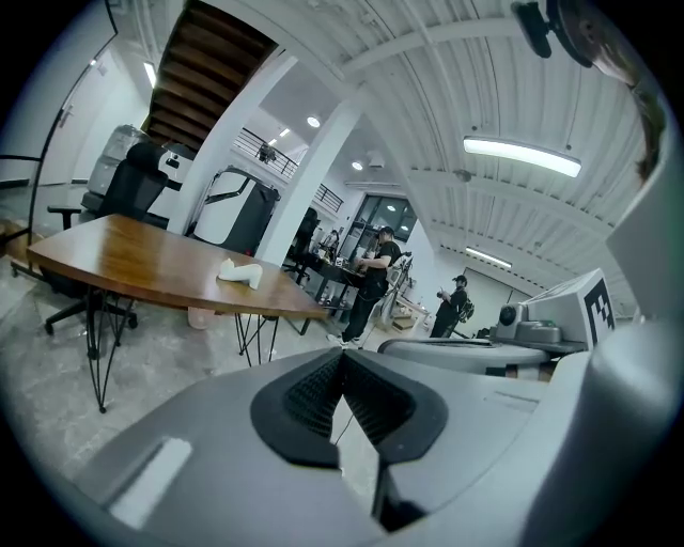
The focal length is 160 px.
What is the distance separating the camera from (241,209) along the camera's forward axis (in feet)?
4.683

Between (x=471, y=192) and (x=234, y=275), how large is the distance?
331.0 cm

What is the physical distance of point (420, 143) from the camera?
1.783m

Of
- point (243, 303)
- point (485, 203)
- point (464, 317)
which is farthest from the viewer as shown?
point (464, 317)

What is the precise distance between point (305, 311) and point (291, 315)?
0.060 m

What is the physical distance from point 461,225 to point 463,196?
4.159ft

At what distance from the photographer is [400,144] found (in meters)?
1.988

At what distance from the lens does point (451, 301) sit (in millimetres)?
2653

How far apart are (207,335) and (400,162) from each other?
318.4 centimetres

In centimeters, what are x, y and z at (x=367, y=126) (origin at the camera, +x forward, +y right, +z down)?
(165.6, 31.8, -187.4)

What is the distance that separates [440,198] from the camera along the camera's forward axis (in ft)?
9.147

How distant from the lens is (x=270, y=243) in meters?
1.364

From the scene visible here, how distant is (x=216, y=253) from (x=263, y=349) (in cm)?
93.0

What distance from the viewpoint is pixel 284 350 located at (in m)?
1.329

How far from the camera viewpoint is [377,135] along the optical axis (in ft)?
5.698

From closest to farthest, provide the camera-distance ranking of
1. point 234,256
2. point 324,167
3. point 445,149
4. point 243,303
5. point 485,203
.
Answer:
point 243,303 → point 234,256 → point 324,167 → point 445,149 → point 485,203

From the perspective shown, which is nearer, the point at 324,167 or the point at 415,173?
the point at 324,167

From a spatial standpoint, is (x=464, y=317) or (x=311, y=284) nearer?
(x=311, y=284)

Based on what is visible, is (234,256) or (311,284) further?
(311,284)

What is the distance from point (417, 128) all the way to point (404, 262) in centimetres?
176.7

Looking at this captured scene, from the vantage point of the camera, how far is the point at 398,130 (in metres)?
1.722

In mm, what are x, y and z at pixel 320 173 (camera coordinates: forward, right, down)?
(1392, -213, -934)

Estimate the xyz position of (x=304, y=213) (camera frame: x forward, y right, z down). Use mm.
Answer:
(1458, -364, -555)
